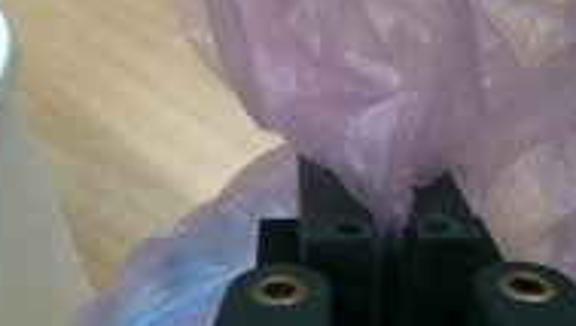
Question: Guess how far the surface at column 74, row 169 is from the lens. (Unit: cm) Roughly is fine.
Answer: ~34 centimetres.

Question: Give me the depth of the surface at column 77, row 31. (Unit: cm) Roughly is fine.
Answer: ~40 centimetres.

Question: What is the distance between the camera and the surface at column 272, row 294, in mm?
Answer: ~73 millimetres.

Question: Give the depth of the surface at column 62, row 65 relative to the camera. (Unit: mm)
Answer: ~380 millimetres.

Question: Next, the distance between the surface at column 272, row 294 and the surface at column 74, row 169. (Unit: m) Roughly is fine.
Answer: ~0.28 metres.

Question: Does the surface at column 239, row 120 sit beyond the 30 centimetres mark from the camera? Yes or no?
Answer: Yes.

